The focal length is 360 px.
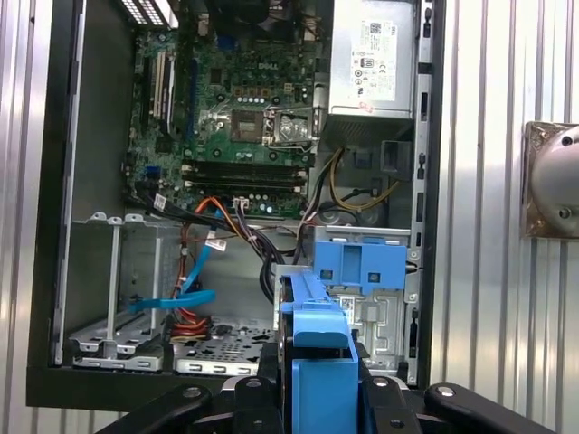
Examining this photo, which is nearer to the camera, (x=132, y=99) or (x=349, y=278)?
(x=349, y=278)

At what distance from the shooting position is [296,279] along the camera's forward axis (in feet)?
0.625

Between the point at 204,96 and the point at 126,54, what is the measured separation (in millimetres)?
108

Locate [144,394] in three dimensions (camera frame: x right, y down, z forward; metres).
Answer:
(-0.127, 0.154, 0.315)

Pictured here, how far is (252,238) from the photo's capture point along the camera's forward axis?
1.366 feet

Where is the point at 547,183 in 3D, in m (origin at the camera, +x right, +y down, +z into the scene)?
(0.336, -0.049, 0.458)

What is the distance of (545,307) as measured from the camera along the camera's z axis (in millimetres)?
488

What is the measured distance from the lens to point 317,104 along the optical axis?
1.563 ft

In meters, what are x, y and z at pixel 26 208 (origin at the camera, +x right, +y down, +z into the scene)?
(-0.312, -0.015, 0.425)

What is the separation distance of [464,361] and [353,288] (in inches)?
10.90

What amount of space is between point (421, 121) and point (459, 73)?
0.240m

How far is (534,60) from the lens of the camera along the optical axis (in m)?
0.498

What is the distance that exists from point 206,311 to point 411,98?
1.192ft

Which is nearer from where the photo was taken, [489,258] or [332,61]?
[332,61]

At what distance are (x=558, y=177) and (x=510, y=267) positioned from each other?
130mm

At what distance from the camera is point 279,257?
40.8 cm

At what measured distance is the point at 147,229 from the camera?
34.5 centimetres

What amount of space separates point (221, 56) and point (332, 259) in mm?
329

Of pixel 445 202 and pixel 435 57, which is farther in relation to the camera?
pixel 445 202

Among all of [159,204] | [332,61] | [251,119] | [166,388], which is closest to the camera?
[166,388]

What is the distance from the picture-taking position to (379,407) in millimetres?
99

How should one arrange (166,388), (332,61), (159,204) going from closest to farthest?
(166,388) → (332,61) → (159,204)

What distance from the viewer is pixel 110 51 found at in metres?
0.409
